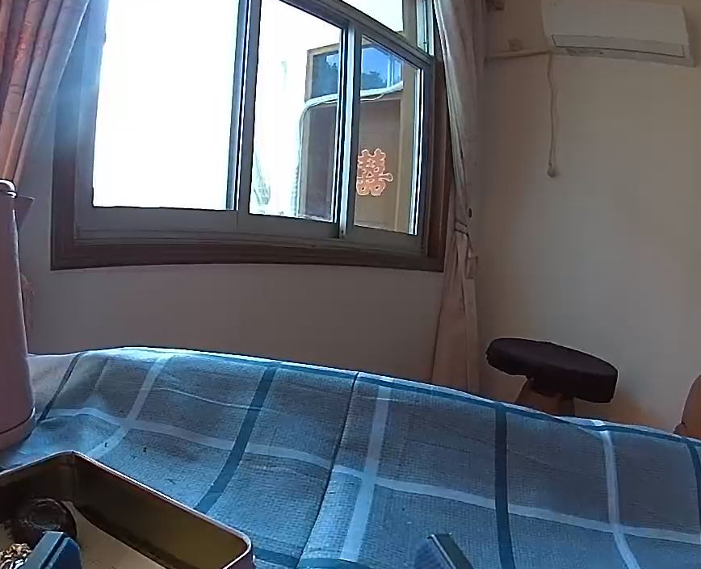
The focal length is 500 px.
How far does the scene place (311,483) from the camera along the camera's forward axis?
33.0cm

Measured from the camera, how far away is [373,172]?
7.204ft

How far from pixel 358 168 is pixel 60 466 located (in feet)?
6.443

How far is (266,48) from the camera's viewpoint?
5.265 feet

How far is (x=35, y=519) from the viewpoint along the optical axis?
20.4cm

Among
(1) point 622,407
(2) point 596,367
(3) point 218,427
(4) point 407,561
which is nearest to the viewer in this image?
(4) point 407,561

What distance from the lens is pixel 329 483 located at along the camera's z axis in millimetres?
331

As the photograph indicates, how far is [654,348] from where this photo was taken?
207.5 cm

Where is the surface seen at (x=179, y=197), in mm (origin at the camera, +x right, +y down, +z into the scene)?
(-492, -275, 1410)

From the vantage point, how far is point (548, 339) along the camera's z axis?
241.3cm

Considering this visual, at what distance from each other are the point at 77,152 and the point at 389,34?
5.035 feet

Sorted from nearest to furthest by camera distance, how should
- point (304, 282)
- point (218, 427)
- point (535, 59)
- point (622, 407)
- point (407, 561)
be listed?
point (407, 561)
point (218, 427)
point (304, 282)
point (622, 407)
point (535, 59)

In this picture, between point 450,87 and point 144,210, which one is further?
point 450,87

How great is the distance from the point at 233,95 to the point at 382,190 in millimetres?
926

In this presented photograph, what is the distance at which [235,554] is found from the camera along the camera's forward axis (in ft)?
0.658

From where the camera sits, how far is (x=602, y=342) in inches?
88.42

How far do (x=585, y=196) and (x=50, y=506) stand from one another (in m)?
2.563

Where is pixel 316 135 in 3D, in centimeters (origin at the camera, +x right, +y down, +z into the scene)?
(-11.0, -58.1, 186.3)

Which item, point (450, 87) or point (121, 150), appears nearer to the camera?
point (121, 150)

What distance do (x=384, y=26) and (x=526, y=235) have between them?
4.046 ft

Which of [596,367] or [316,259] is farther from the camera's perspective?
[596,367]

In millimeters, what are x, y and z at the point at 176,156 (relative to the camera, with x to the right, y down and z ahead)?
(-490, -400, 1383)

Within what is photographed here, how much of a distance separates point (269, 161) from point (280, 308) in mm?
518
